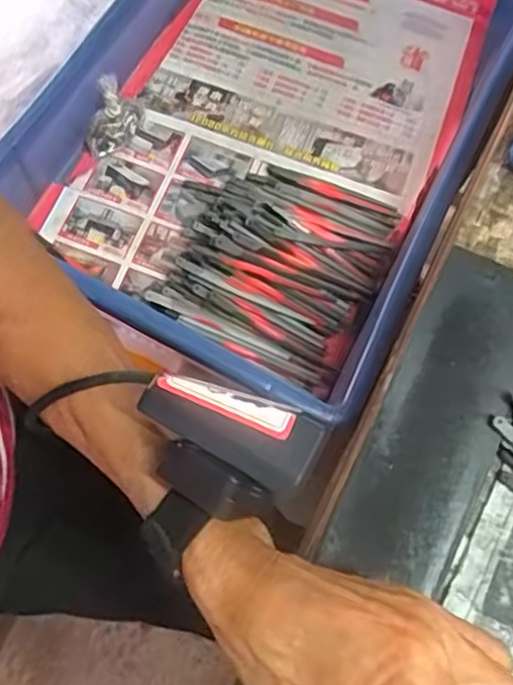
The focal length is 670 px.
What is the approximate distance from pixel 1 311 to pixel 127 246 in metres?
0.197

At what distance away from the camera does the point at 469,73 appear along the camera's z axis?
60.1 cm

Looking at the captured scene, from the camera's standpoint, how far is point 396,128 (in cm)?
53.6

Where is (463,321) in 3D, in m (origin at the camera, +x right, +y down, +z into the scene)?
(0.110, -0.012, 0.364)

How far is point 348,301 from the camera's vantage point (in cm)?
47.1

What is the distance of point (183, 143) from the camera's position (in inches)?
20.30

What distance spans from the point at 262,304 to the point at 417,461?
161 mm

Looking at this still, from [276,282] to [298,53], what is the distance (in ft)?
0.734

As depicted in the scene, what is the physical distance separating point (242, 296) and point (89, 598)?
0.249 meters

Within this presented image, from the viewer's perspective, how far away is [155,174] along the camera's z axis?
0.507 m

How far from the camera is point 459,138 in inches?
19.60

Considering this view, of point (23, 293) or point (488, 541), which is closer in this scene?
point (23, 293)

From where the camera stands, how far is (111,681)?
0.880 metres

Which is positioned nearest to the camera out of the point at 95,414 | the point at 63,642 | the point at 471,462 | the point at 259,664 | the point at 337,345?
the point at 259,664

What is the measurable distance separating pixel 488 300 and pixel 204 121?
0.273 m

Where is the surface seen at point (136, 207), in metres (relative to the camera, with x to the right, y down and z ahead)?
(-0.090, -0.102, 0.497)

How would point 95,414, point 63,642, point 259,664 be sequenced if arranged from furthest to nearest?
point 63,642 → point 95,414 → point 259,664

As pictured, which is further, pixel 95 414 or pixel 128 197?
pixel 128 197

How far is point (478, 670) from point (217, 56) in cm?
46.8

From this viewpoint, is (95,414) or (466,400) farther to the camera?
(466,400)

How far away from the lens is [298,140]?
52.6 centimetres

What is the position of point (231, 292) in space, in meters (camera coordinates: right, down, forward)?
(-0.017, -0.034, 0.450)

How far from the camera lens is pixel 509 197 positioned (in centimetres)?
40.1
